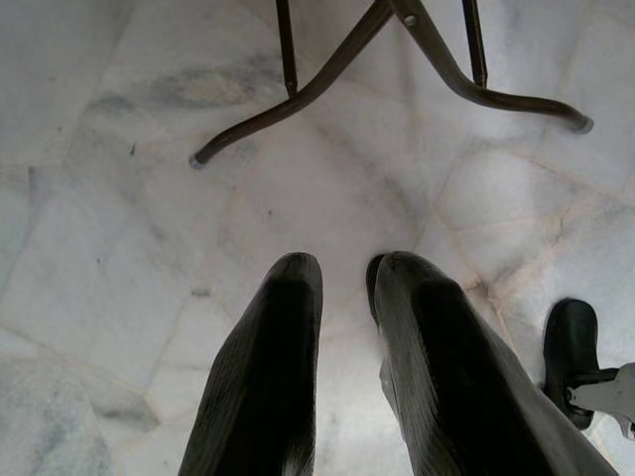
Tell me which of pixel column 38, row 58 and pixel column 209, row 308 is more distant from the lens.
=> pixel column 38, row 58
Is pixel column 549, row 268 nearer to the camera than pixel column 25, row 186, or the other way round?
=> pixel column 549, row 268
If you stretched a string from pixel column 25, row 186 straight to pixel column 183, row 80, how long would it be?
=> 14.3 in
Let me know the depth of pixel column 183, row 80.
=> 29.1 in
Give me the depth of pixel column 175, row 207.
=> 28.2 in
